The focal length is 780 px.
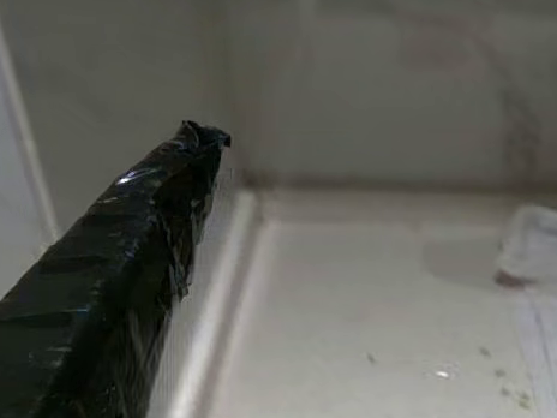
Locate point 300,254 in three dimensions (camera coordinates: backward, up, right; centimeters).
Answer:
(-82.5, -4.8, 2.7)

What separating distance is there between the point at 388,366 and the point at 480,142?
278 millimetres

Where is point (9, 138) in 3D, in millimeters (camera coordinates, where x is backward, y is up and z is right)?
(-369, 30, -115)

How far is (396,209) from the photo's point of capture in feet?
2.81

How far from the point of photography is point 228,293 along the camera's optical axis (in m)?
0.73

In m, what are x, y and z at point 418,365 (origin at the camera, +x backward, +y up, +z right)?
(-0.676, -0.139, 0.125)

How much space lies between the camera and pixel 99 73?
0.45 metres

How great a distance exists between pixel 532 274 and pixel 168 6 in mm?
408

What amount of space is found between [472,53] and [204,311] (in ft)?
1.17

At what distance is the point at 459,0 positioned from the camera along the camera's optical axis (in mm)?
728

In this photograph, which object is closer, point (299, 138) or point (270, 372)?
point (270, 372)

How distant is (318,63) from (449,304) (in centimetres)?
27.5

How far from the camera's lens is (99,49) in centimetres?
44.6

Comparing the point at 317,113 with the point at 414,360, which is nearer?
the point at 414,360

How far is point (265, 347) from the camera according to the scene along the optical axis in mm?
713

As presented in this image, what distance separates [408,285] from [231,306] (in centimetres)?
17.5

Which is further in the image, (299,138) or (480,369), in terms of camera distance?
(299,138)

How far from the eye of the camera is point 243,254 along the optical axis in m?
0.79

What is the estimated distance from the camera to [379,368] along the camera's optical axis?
0.68m

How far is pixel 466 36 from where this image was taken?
0.75 meters

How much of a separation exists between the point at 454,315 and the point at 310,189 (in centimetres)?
23.8
